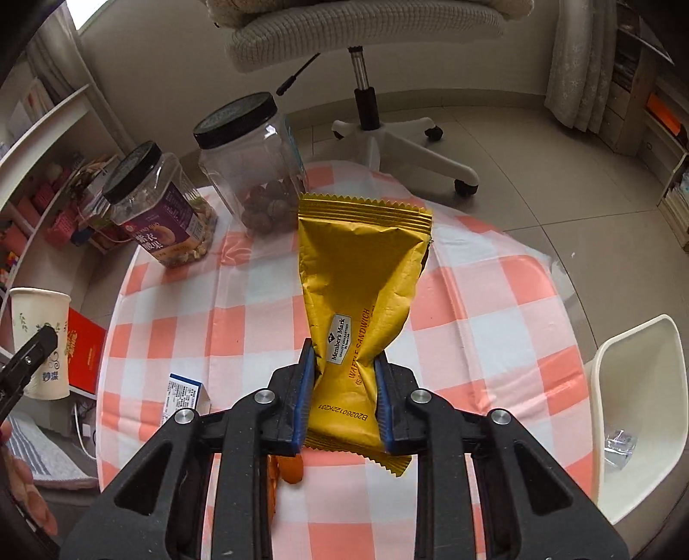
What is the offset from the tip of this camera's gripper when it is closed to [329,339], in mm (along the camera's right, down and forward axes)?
(-7, -12, -18)

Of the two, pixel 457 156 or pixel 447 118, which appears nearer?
pixel 457 156

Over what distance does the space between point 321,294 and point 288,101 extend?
3.785 feet

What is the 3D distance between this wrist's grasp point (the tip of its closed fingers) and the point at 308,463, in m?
0.137

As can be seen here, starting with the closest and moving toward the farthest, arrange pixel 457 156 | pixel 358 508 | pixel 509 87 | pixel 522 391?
1. pixel 358 508
2. pixel 522 391
3. pixel 457 156
4. pixel 509 87

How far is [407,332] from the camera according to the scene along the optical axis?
233 millimetres

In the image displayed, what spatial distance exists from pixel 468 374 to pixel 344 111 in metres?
1.151

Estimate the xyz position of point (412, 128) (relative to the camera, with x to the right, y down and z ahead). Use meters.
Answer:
(0.217, -0.490, 0.731)

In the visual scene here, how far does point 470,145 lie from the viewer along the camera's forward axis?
0.773 m

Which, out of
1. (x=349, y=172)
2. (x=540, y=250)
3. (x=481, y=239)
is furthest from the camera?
(x=540, y=250)

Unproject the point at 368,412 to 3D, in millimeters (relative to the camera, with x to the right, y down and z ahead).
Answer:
(10, 52, 96)

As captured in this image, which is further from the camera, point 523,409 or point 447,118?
point 447,118

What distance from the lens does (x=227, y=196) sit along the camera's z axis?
271 mm

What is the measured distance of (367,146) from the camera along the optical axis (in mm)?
609

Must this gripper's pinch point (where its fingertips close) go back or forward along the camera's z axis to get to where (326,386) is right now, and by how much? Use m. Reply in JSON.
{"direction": "back", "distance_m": 0.025}

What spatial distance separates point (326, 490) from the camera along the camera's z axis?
17.3 centimetres

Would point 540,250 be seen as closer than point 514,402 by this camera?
No

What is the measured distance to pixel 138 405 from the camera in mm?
238

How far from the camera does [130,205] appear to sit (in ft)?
0.753

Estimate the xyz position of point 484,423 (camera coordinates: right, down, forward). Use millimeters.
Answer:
(44, 44, 66)

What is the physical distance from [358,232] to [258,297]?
205 millimetres

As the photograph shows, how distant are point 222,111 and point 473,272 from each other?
325 mm

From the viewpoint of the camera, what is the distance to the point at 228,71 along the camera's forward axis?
2.448ft

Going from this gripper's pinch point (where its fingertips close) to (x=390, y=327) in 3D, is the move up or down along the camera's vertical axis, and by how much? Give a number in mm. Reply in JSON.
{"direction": "up", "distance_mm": 19}

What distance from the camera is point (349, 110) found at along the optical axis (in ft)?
3.255

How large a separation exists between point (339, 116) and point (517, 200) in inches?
32.35

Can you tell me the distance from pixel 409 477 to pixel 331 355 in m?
0.152
